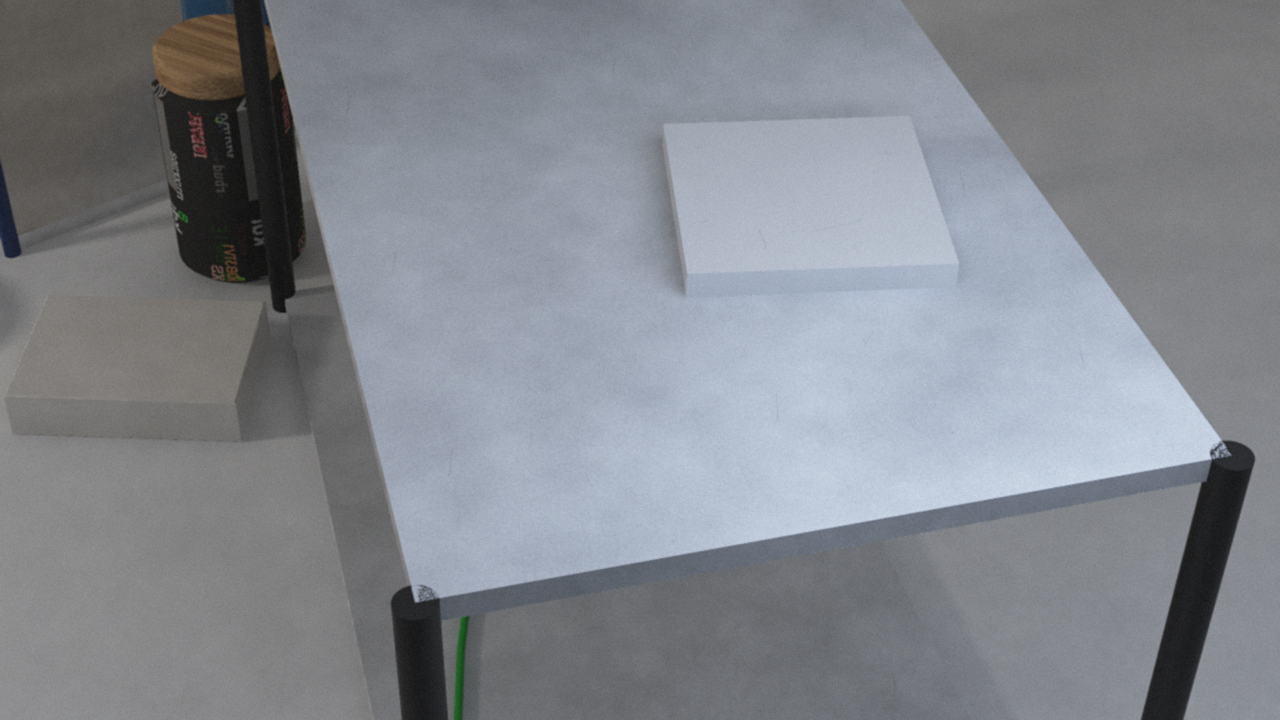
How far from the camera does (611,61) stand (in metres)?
0.753

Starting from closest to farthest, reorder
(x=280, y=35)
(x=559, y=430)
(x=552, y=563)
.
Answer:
1. (x=552, y=563)
2. (x=559, y=430)
3. (x=280, y=35)

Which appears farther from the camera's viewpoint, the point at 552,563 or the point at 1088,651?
the point at 1088,651

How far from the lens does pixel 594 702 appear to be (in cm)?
84.5

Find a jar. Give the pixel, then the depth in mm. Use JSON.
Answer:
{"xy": [219, 149], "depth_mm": 1018}

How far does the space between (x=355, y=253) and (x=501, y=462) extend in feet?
0.371

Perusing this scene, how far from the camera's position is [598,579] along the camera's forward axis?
1.807 feet

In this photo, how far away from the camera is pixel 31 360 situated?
3.240 feet

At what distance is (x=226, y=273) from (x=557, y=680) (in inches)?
13.17

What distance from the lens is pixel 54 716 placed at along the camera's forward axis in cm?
84.7

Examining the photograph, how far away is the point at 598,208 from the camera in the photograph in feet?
2.228

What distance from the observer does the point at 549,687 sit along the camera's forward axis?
2.792ft

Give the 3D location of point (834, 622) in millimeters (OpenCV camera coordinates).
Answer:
(85, 114, 882)

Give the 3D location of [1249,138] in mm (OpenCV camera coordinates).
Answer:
(361, -131, 1200)

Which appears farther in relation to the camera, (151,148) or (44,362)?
(151,148)

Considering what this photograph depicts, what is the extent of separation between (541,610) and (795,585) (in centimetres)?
11.3

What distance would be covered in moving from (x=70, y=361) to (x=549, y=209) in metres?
0.399

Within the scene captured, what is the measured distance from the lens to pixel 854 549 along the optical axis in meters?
0.917
